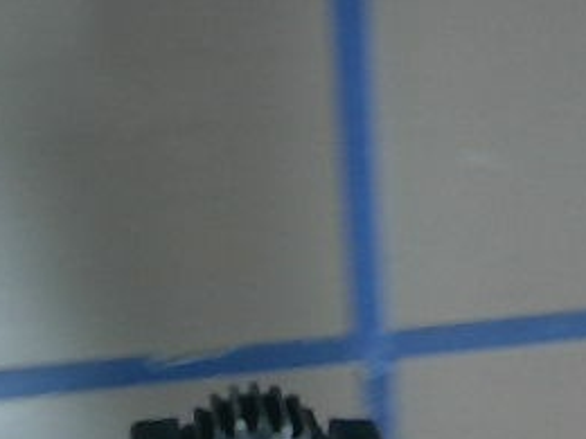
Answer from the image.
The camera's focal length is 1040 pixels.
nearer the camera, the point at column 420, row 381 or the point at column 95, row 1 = point at column 95, row 1
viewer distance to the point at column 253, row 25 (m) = 0.285
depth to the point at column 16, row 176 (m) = 0.288
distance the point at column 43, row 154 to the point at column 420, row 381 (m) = 0.140
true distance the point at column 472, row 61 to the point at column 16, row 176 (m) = 0.133
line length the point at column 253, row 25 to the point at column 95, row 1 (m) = 0.044
